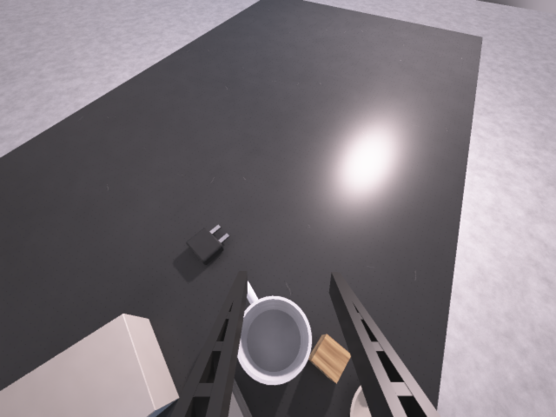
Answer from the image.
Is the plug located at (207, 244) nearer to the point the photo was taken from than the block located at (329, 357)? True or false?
false

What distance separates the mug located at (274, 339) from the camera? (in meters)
Looks like 0.288 m.

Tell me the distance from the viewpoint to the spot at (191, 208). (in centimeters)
39.5 cm or so.

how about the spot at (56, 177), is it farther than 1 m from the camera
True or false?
false

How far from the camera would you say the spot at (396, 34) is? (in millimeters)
Around 775 mm.

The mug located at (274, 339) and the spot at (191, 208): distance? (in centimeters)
Around 24.9 cm.

